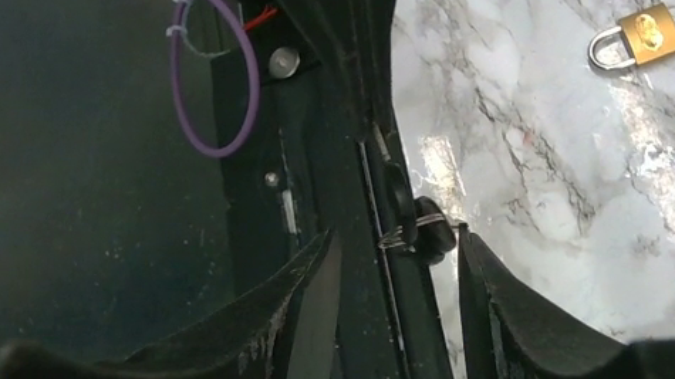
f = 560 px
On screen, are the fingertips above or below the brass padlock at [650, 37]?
below
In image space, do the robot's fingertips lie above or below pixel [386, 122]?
below
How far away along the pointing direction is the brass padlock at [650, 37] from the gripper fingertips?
approximately 221 mm
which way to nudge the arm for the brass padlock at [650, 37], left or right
right
